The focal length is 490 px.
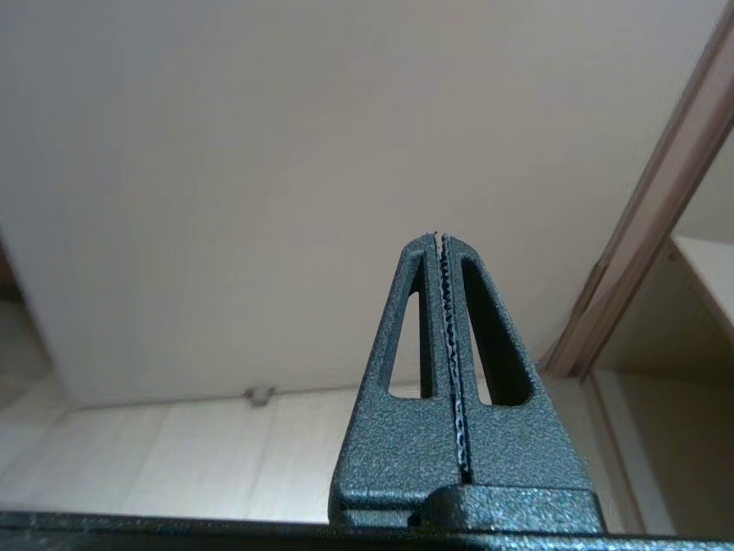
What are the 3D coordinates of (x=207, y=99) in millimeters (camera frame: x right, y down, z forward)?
(-183, -202, 577)

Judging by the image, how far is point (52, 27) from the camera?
51.6 cm

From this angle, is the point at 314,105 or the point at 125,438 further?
the point at 125,438

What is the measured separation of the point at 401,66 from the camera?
1.884 feet

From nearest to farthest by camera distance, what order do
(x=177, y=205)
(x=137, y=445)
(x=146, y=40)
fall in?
(x=146, y=40)
(x=177, y=205)
(x=137, y=445)

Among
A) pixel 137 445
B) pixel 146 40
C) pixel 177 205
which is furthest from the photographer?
pixel 137 445

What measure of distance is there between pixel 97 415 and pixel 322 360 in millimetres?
412

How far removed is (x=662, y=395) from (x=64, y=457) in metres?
1.04

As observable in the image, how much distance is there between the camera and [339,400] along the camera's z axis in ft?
3.04

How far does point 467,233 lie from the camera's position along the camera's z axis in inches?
29.08

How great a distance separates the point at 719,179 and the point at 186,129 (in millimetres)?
707

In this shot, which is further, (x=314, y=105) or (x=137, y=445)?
(x=137, y=445)

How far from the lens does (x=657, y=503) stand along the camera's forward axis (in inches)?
28.79

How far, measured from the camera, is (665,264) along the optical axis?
74.5cm

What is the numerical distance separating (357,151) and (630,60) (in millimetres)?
359

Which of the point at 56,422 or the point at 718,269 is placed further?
the point at 56,422

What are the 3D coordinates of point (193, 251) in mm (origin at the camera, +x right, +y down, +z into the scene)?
(-248, -34, 718)

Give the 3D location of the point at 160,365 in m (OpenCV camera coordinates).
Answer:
(-0.359, 0.157, 0.873)

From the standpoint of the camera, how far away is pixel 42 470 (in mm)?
816

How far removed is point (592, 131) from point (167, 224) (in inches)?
23.30

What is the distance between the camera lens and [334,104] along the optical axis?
1.953ft

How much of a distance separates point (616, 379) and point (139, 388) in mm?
869

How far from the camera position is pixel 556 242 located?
77.3cm
